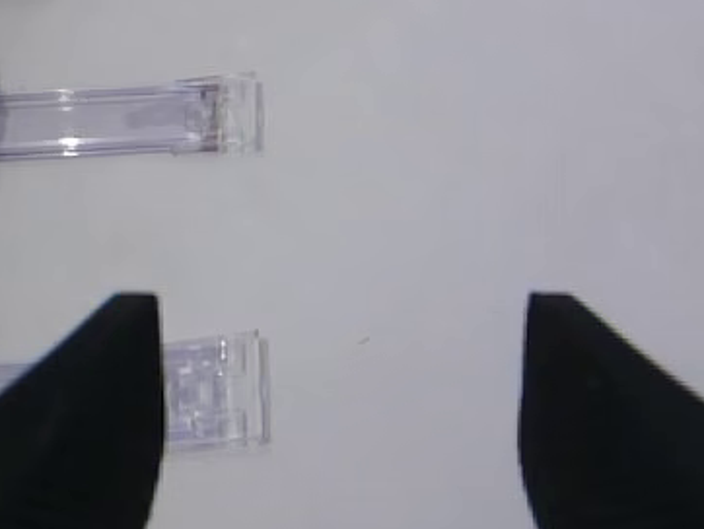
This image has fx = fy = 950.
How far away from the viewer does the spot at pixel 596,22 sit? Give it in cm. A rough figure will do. The spot at pixel 596,22 sits about 43 centimetres away.
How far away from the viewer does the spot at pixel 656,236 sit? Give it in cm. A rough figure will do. The spot at pixel 656,236 sits about 38 centimetres away.
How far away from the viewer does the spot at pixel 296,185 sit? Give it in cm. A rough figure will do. The spot at pixel 296,185 sits about 39 centimetres away.
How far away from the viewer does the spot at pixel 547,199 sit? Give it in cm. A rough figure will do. The spot at pixel 547,199 sits about 39 centimetres away.
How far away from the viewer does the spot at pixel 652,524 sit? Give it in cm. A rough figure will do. The spot at pixel 652,524 sits about 8 centimetres away.
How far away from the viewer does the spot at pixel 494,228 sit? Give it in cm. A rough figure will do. The spot at pixel 494,228 sits about 38 centimetres away.
